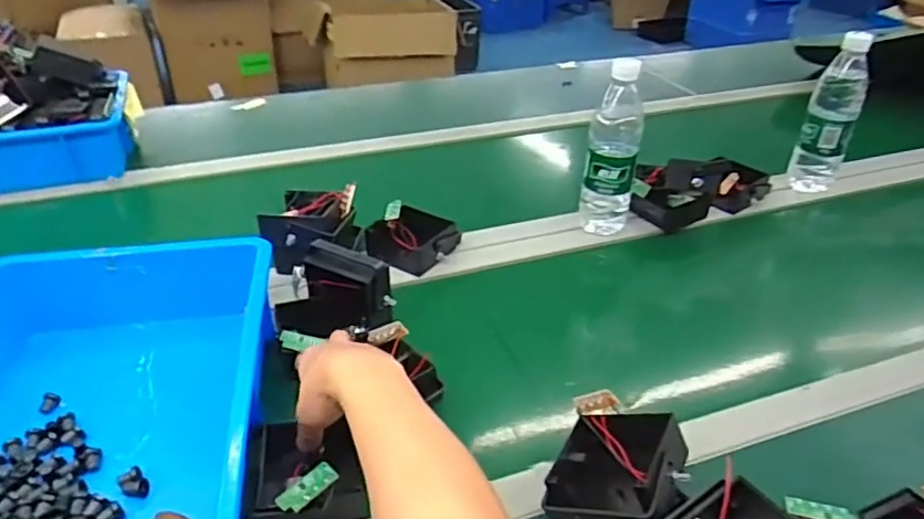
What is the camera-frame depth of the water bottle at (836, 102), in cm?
93.1
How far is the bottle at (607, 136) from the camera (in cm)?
82.4
